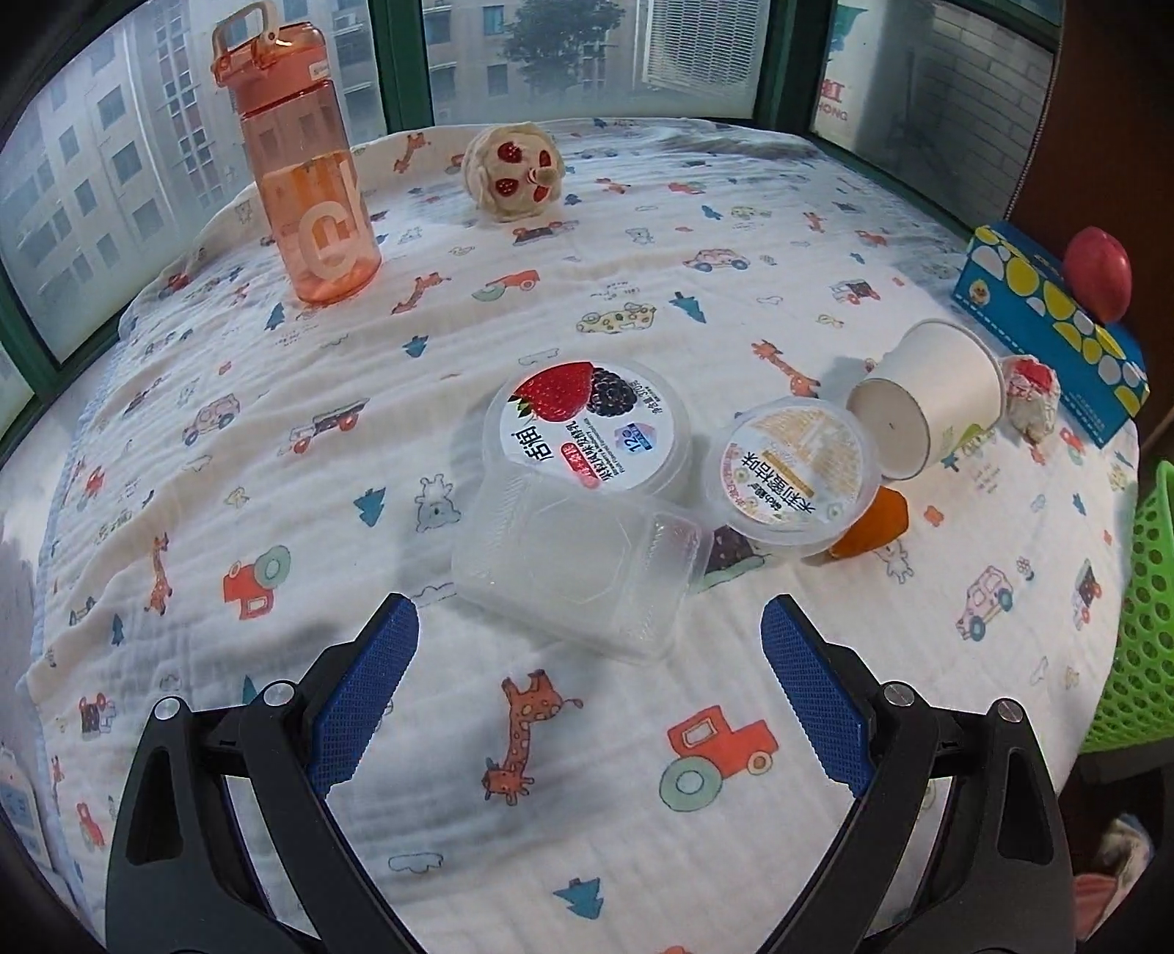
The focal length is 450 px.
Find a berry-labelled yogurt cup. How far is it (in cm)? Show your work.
Position in the image: (601, 422)
Opposite edges: (488, 411), (690, 433)
Size in pixels = sqrt((690 - 488)^2 + (433 - 411)^2) = 203 px
Actual size ≈ 8.8 cm
Depth = focal length * actual size / size in pixels = 450 * 8.8 / 203 = 19.5 cm
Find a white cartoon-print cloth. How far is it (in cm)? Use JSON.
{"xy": [275, 465], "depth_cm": 19.8}
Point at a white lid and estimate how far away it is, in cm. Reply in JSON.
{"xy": [792, 475], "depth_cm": 16.0}
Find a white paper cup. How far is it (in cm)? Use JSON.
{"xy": [935, 392], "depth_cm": 15.9}
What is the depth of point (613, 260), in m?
0.295
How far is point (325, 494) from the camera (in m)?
0.190
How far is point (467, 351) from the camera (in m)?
0.241
